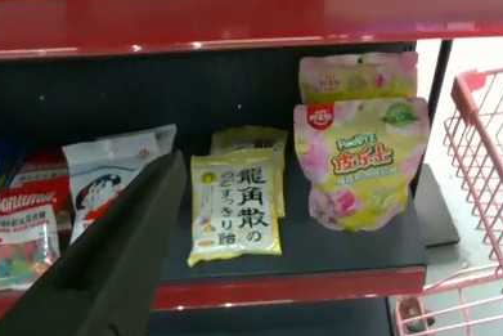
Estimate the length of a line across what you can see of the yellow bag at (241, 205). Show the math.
Real size ≈ 12.2 cm
Endpoints: (193, 209), (274, 203)
Size in pixels = √((274 − 193)² + (209 − 203)²) = 81 px
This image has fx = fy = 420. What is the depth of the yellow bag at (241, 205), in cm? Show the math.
Distance = focal length × real size ÷ size in pixels = 420 × 12.2 ÷ 81 = 63.3 cm
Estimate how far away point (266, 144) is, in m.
0.708
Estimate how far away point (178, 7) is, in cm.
30.4
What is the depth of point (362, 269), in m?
0.610
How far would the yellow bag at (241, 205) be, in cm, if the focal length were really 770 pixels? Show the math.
Distance = focal length × real size ÷ size in pixels = 770 × 12.2 ÷ 81 = 116.0 cm
